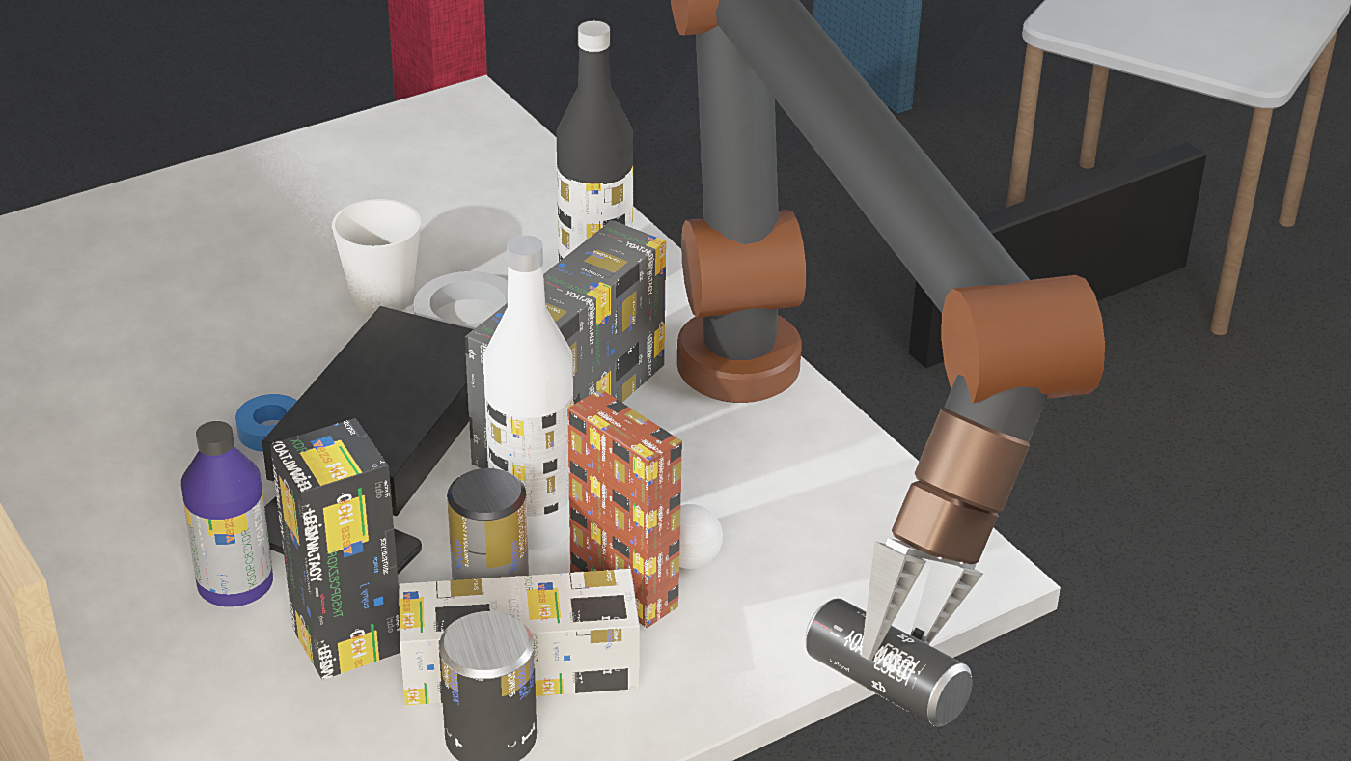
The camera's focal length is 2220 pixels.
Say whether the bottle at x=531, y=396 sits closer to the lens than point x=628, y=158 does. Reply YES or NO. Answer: YES.
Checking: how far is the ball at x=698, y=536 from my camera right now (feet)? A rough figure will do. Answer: About 6 feet.
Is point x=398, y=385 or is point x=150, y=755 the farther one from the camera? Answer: Point x=398, y=385.
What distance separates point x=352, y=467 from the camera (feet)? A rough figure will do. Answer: About 6 feet.
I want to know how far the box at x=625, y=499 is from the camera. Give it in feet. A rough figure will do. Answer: About 6 feet.
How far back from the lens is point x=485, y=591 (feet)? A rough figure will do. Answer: About 6 feet.
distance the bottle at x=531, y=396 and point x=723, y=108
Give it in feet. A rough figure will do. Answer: About 1 foot.
